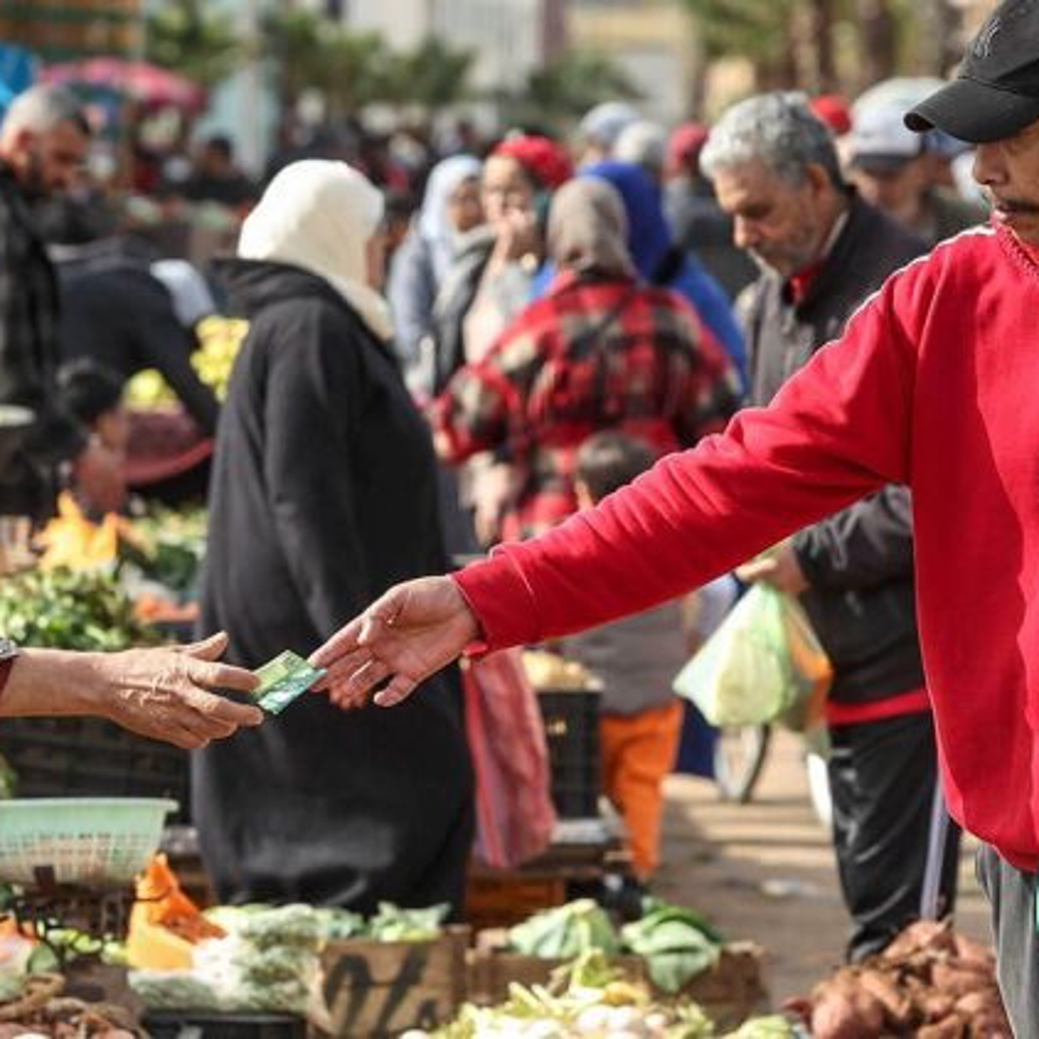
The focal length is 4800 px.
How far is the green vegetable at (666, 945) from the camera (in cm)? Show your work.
Edge pixels: (647, 898), (703, 974)
Physical size ~ 20.2 cm
Size in pixels = sqrt((703 - 647)**2 + (974 - 898)**2) = 94 px
Distance from the camera = focal length * physical size / size in pixels = 4800 * 20.2 / 94 = 1031.5 cm
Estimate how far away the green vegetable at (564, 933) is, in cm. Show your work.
Edge pixels: (506, 937), (618, 927)
Physical size ~ 24.2 cm
Size in pixels = sqrt((618 - 506)**2 + (937 - 927)**2) = 112 px
Distance from the camera = focal length * physical size / size in pixels = 4800 * 24.2 / 112 = 1037.1 cm
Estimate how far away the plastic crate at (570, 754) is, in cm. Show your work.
Edge pixels: (568, 690), (574, 820)
Physical size ~ 34.2 cm
Size in pixels = sqrt((574 - 568)**2 + (820 - 690)**2) = 130 px
Distance from the camera = focal length * physical size / size in pixels = 4800 * 34.2 / 130 = 1262.8 cm
